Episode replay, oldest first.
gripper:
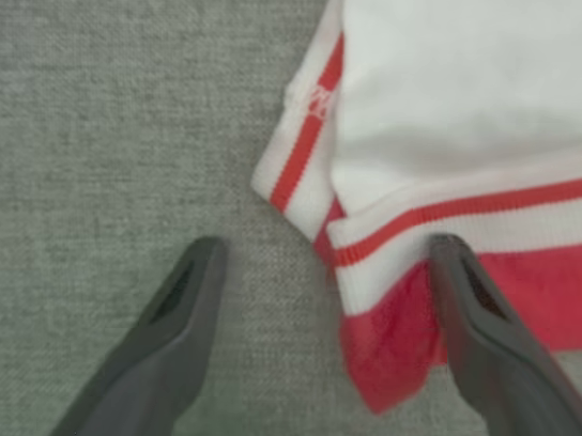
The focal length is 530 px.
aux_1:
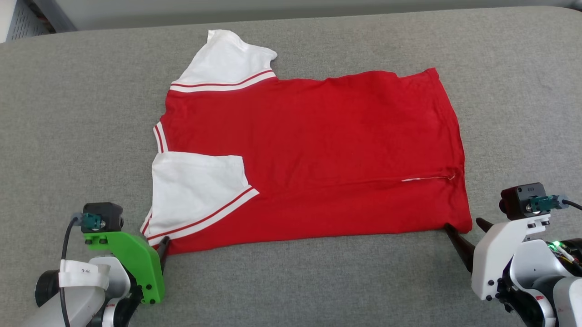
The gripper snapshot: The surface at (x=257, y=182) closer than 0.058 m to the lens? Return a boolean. false
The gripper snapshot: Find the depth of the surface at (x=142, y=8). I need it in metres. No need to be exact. 0.10
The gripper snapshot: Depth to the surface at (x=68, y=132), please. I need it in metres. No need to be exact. 0.10
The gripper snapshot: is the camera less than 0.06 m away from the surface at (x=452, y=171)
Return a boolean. false
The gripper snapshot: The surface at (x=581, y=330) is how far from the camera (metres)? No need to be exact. 0.10
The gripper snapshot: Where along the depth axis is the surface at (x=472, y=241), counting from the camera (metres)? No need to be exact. 0.10
